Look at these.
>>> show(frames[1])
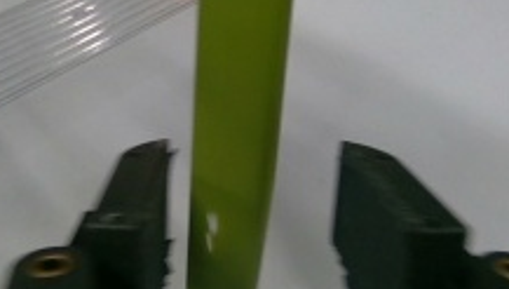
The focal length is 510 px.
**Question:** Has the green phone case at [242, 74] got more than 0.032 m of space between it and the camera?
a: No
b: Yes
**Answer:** b

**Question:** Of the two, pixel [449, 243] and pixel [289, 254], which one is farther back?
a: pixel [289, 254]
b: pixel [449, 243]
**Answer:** a

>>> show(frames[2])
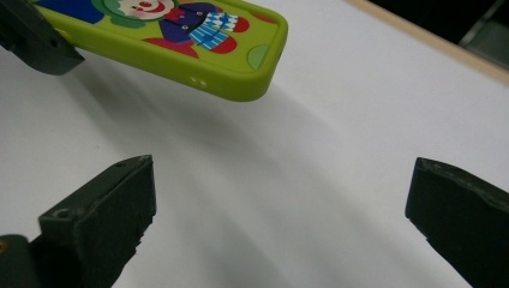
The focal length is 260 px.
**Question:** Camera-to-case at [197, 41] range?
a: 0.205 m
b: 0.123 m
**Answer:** b

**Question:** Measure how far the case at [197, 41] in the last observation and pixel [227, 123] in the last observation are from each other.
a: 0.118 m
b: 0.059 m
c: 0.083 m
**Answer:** c

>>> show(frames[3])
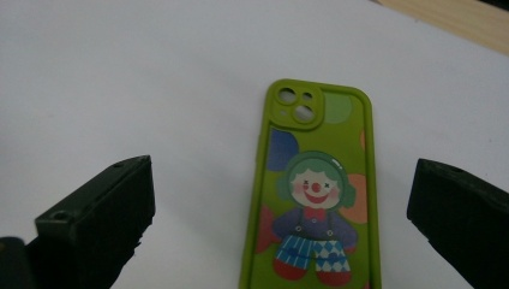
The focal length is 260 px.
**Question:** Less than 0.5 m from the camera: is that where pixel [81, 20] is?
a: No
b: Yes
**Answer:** b

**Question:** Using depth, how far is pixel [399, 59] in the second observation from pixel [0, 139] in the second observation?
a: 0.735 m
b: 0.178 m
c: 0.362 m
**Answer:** c

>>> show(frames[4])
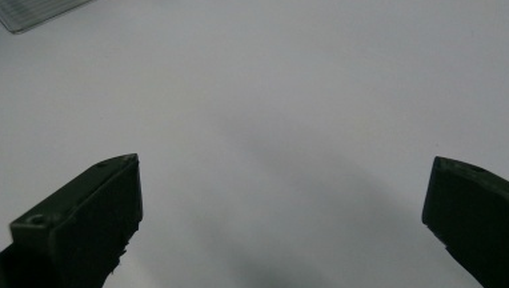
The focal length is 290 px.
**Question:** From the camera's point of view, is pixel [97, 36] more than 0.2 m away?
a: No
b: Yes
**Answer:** b

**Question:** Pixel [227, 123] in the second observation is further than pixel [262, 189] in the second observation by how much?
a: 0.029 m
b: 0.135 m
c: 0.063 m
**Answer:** a

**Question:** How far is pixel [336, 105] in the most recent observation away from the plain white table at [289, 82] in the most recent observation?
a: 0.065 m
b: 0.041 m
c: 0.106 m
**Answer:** b

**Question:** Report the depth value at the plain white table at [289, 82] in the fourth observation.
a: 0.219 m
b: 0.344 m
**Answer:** a

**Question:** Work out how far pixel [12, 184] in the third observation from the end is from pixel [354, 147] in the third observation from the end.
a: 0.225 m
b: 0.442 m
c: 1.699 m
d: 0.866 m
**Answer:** a

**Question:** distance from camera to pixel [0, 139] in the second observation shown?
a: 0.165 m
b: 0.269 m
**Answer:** a

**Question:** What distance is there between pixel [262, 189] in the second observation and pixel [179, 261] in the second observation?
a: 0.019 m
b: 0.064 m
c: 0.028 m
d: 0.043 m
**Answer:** b

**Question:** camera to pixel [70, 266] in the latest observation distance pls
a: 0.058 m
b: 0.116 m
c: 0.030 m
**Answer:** a

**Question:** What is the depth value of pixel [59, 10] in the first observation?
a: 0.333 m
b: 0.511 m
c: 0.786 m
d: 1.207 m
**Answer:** a

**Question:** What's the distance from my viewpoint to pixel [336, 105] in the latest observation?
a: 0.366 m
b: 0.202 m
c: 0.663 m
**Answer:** b

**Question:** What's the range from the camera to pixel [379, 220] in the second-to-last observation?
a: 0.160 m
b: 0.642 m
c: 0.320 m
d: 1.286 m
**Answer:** a

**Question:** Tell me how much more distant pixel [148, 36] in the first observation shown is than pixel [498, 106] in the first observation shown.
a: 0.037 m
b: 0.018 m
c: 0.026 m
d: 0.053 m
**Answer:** d

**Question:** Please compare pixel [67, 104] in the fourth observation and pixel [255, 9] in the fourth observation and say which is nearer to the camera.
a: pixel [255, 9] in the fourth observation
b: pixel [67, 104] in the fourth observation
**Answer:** b

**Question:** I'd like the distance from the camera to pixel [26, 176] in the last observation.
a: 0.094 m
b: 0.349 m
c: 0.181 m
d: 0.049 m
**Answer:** c

